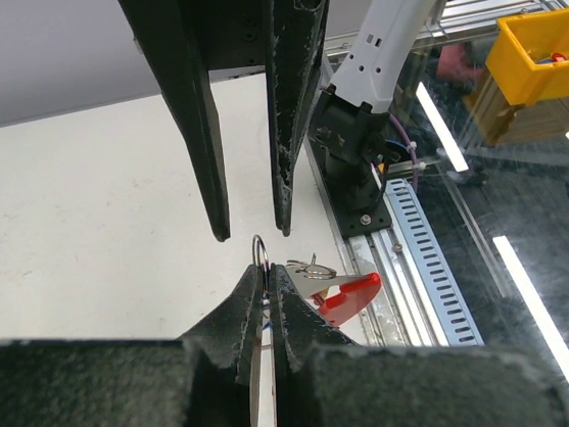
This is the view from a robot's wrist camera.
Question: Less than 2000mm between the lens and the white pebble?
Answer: Not visible

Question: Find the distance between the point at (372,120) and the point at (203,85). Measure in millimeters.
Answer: Roughly 343mm

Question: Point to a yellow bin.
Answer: (544,42)

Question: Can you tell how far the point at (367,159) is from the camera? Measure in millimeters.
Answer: Roughly 481mm

